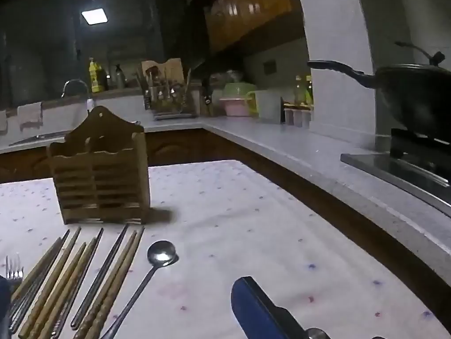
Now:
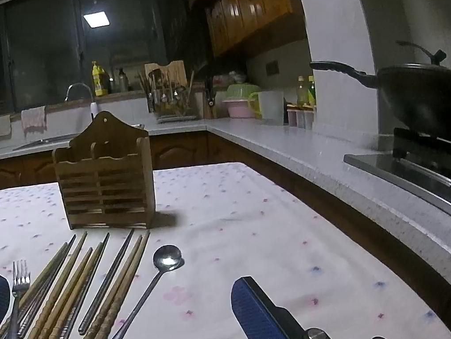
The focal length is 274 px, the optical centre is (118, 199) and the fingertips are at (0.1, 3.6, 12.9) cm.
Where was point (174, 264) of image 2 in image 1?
[168, 260]
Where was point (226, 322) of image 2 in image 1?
[222, 318]
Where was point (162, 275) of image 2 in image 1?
[156, 271]
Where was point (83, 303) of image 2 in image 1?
[75, 298]
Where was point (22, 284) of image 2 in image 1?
[15, 278]
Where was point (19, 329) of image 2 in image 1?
[11, 323]
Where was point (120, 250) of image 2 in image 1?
[114, 246]
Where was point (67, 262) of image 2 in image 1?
[60, 257]
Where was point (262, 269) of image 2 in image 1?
[258, 265]
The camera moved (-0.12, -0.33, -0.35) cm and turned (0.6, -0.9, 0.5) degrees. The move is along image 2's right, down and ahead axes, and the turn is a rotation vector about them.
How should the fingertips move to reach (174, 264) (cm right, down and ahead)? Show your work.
Same point in image 1: (168, 260)
Lens distortion: small
Without the rotation = (168, 260) rotated by (-0.6, 0.9, -0.5) degrees = (173, 263)
Parallax in x = 173 − 174 = -1 px, too small to triangulate
Depth by eye ≈ 30.7 cm
Right of the camera ≈ 6.5 cm
Down from the camera ≈ 7.6 cm
Offset = (right, down, depth) − fingertips = (6.5, 7.6, 30.7) − (0.1, 3.6, 12.9) = (6.4, 4.0, 17.8) cm
Would the fingertips close on that exact spot? no
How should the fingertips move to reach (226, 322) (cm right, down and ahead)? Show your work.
Same point in image 1: (222, 318)
Lens distortion: too large to triangulate
Depth by eye ≈ 20.9 cm
Right of the camera ≈ 9.5 cm
Down from the camera ≈ 10.8 cm
Offset = (right, down, depth) − fingertips = (9.5, 10.8, 20.9) − (0.1, 3.6, 12.9) = (9.4, 7.2, 8.0) cm
Would the fingertips close on that exact spot? no
